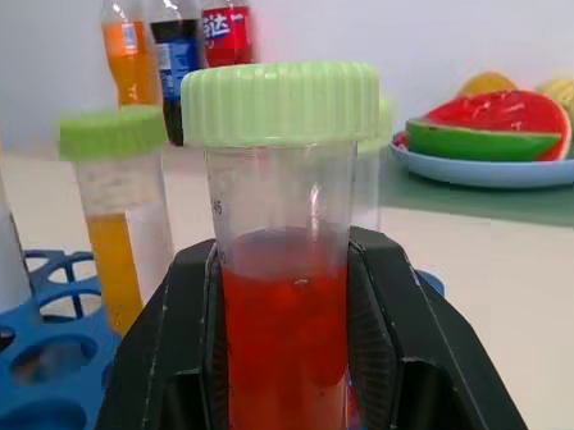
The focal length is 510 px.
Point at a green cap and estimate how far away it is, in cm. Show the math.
Pixel: (132, 131)
Edge pixels: (60, 139), (164, 127)
Size in pixels = sqrt((164 - 60)^2 + (139 - 127)^2) = 105 px
Physical size ≈ 3.4 cm
Depth = focal length * physical size / size in pixels = 510 * 3.4 / 105 = 16.5 cm
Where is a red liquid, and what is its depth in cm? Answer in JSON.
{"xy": [286, 314], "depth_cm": 8.4}
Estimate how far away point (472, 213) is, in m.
0.400
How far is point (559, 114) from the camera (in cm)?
41.3
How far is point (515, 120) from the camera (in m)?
0.441
